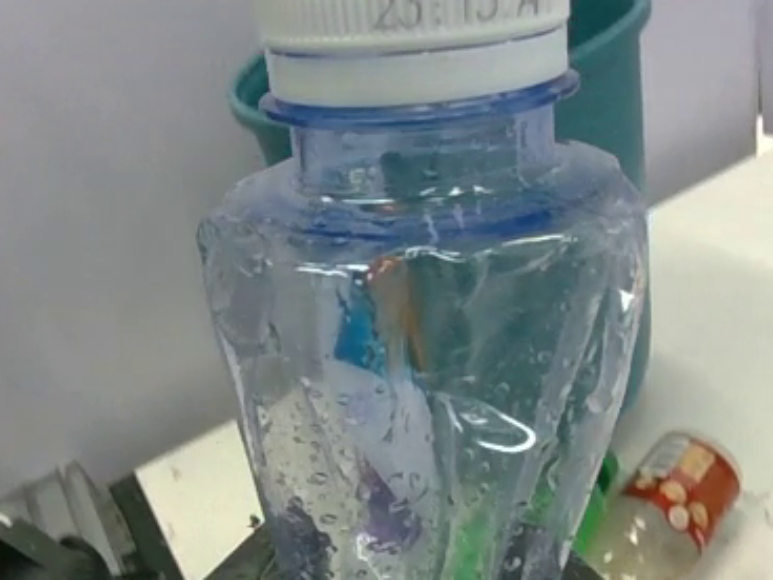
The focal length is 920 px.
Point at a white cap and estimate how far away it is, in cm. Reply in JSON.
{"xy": [412, 9], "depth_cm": 7.7}
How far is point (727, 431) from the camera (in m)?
0.61
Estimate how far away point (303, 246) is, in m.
0.08
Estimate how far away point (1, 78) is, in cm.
59.1
